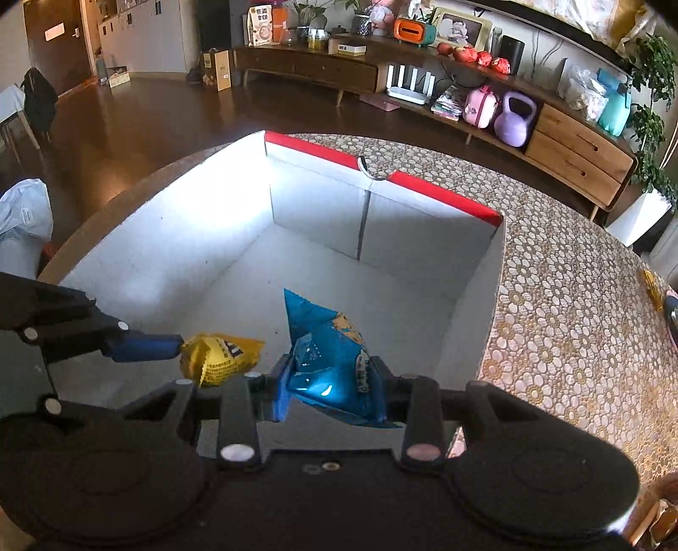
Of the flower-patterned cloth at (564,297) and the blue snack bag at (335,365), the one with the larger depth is the flower-patterned cloth.
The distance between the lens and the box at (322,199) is 26.6cm.
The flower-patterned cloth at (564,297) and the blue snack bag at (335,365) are 30.6cm apart.
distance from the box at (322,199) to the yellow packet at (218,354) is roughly 16.1cm
